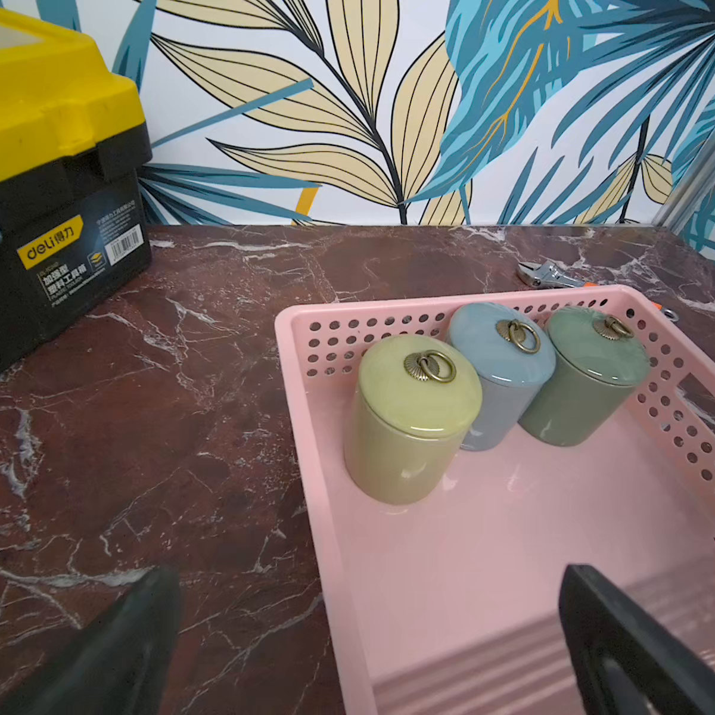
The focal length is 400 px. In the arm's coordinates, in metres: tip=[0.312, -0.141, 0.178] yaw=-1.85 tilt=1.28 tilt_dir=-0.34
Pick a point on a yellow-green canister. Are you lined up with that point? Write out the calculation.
Yellow-green canister: at (415, 408)
Spot straight below the gripper: (306, 701)
Gap right in the image ≈ 0.042 m
Gap up in the image ≈ 0.113 m
Image right, in the arm's axes = (cos(yaw), sin(yaw)) = (cos(-1.85), sin(-1.85)) = (-0.276, -0.961)
Image up, in the arm's axes = (-sin(yaw), cos(yaw)) = (0.961, -0.276)
Move = gap right * image right + gap up * image up = 0.042 * (-0.276, -0.961) + 0.113 * (0.961, -0.276) = (0.097, -0.072) m
New position = tip + move = (0.312, -0.141) + (0.097, -0.072) = (0.409, -0.213) m
Distance to move = sqrt(0.097^2 + (-0.072)^2) = 0.121 m
Lined up (within 0.02 m)? 0.121 >= 0.02, so no
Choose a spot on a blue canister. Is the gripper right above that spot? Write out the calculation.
Blue canister: at (495, 336)
Spot straight below the gripper: (306, 701)
Gap right in the image ≈ 0.104 m
Gap up in the image ≈ 0.178 m
Image right, in the arm's axes = (cos(yaw), sin(yaw)) = (cos(-1.85), sin(-1.85)) = (-0.276, -0.961)
Image up, in the arm's axes = (-sin(yaw), cos(yaw)) = (0.961, -0.276)
Move = gap right * image right + gap up * image up = 0.104 * (-0.276, -0.961) + 0.178 * (0.961, -0.276) = (0.142, -0.149) m
New position = tip + move = (0.312, -0.141) + (0.142, -0.149) = (0.454, -0.290) m
Distance to move = sqrt(0.142^2 + (-0.149)^2) = 0.206 m
Lined up (within 0.02 m)? 0.206 >= 0.02, so no
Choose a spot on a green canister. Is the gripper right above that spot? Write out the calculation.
Green canister: at (602, 358)
Spot straight below the gripper: (306, 701)
Gap right in the image ≈ 0.188 m
Gap up in the image ≈ 0.175 m
Image right, in the arm's axes = (cos(yaw), sin(yaw)) = (cos(-1.85), sin(-1.85)) = (-0.276, -0.961)
Image up, in the arm's axes = (-sin(yaw), cos(yaw)) = (0.961, -0.276)
Move = gap right * image right + gap up * image up = 0.188 * (-0.276, -0.961) + 0.175 * (0.961, -0.276) = (0.116, -0.229) m
New position = tip + move = (0.312, -0.141) + (0.116, -0.229) = (0.428, -0.370) m
Distance to move = sqrt(0.116^2 + (-0.229)^2) = 0.257 m
Lined up (within 0.02 m)? 0.257 >= 0.02, so no
